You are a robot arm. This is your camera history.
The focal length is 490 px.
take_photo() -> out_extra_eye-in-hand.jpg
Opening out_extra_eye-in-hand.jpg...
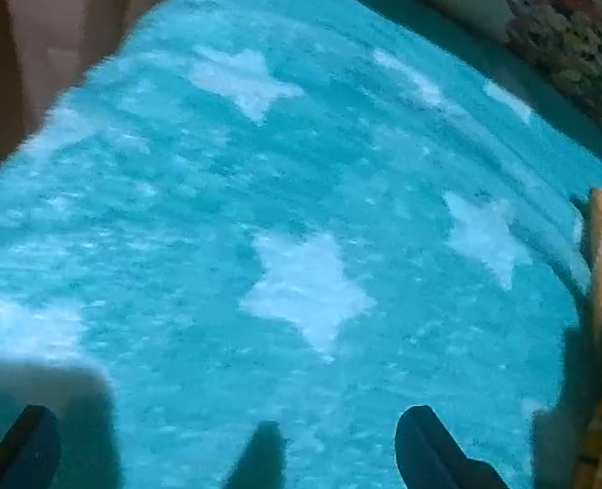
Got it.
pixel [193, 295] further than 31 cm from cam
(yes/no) No
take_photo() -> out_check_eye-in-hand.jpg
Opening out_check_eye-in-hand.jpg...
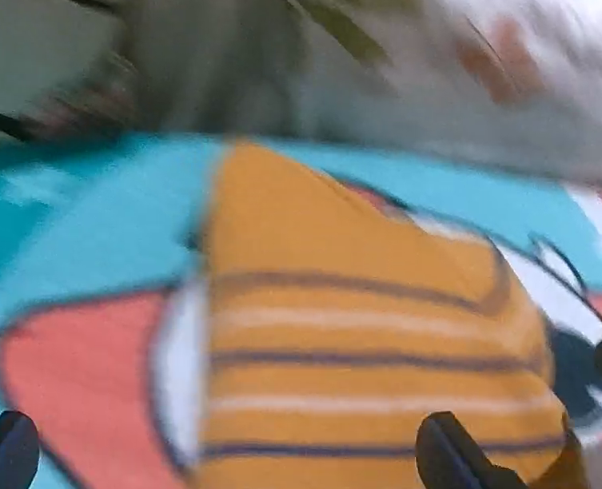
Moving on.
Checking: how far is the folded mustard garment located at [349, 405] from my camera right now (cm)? About 20.3 cm
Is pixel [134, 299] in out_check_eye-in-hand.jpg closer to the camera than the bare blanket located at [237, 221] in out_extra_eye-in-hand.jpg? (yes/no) No
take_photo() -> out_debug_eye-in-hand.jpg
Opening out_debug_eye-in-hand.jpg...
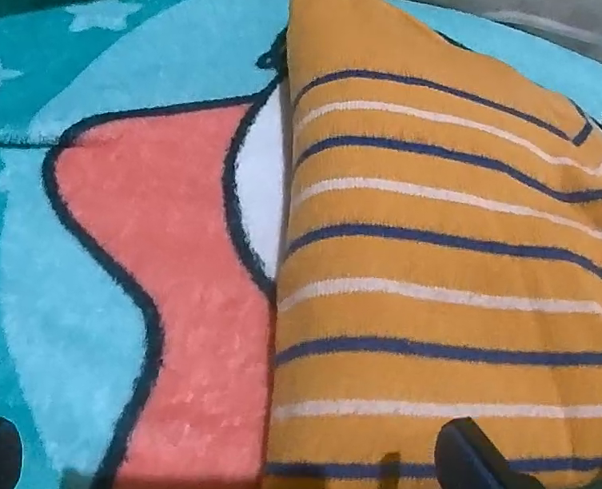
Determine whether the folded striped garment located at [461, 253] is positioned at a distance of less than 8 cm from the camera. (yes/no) No
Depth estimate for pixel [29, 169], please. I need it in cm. About 24.4 cm
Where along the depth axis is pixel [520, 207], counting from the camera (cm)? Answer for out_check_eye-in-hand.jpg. About 41.1 cm
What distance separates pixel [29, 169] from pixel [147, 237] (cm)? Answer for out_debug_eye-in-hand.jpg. About 8.7 cm
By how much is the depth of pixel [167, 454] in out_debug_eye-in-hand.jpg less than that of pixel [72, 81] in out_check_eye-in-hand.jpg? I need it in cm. 15.5 cm
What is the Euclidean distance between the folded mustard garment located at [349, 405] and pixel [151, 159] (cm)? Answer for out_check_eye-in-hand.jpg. About 26.5 cm
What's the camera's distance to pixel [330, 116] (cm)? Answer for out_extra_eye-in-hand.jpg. About 24.6 cm
